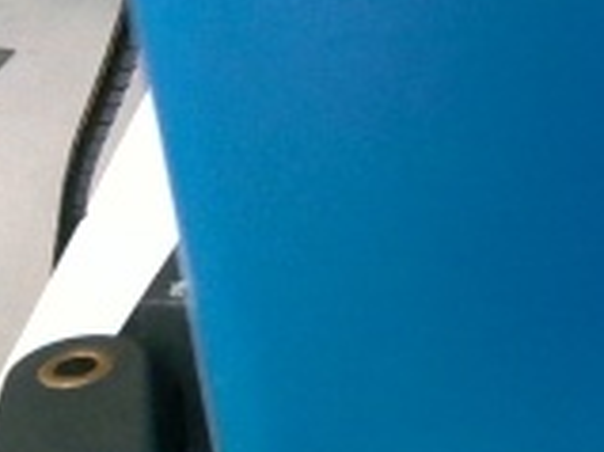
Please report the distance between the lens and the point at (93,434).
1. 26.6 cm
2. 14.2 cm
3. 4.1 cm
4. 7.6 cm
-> 4.
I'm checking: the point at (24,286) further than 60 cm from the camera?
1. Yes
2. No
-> 1.
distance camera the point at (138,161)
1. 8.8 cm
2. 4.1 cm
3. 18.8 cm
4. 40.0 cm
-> 4.
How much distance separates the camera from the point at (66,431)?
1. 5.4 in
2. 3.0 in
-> 2.
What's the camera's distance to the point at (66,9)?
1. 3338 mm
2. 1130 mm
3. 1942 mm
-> 3.
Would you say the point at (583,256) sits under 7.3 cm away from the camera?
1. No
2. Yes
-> 2.
